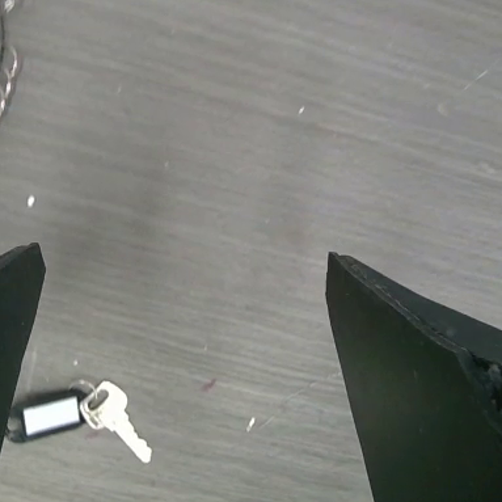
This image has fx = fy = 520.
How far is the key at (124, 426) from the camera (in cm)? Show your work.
Real size ≈ 5.0 cm
Endpoints: (91, 393), (151, 454)
Size in the image = √((151 − 91)² + (454 − 393)²) = 86 px
Depth = focal length × real size / size in the image = 520 × 5.0 / 86 = 30.2 cm
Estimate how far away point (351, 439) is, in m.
0.314
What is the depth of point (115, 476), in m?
0.295
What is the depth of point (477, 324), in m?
0.093
